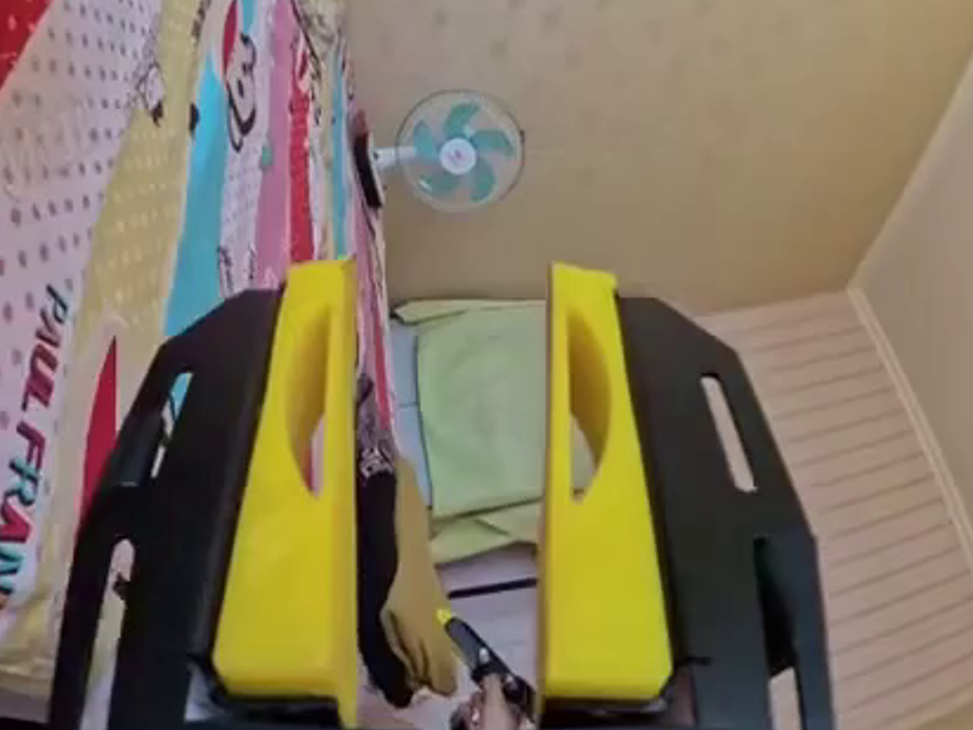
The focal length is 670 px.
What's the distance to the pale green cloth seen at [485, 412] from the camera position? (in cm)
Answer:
About 286.3 cm
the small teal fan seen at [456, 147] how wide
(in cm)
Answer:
About 40.6 cm
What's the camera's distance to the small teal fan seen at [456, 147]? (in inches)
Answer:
About 81.5 in
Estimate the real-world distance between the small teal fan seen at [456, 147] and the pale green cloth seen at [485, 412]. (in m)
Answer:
About 1.267 m
